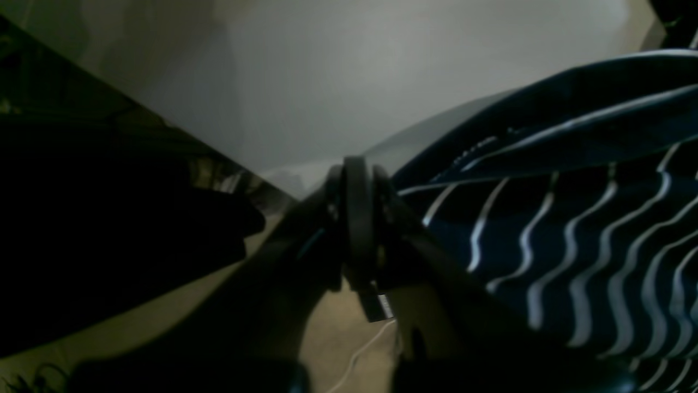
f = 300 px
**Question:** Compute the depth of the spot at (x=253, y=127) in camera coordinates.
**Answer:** 225 mm.

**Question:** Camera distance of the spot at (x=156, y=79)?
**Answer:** 231 mm.

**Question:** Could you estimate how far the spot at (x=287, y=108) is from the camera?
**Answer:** 220 mm.

